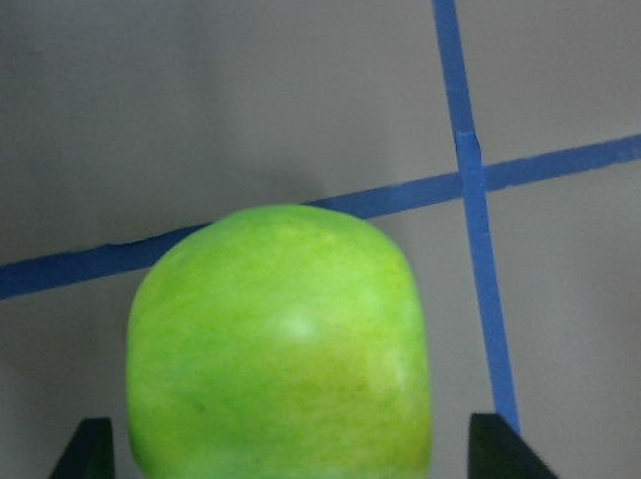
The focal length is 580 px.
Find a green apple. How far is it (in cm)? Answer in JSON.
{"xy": [278, 387], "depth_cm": 11.5}
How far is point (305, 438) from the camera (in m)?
0.115
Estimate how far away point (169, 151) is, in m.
0.185
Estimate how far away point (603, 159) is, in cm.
23.6
